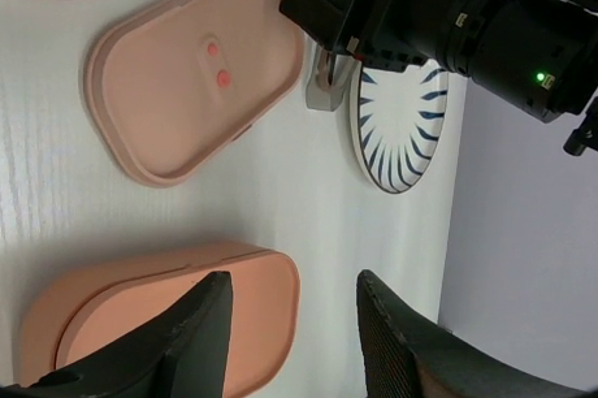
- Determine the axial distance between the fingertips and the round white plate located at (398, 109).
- about 35.5 centimetres
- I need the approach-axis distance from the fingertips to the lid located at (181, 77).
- about 19.2 centimetres
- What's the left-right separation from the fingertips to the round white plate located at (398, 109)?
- right: 11.3 centimetres
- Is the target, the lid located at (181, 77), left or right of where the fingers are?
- left
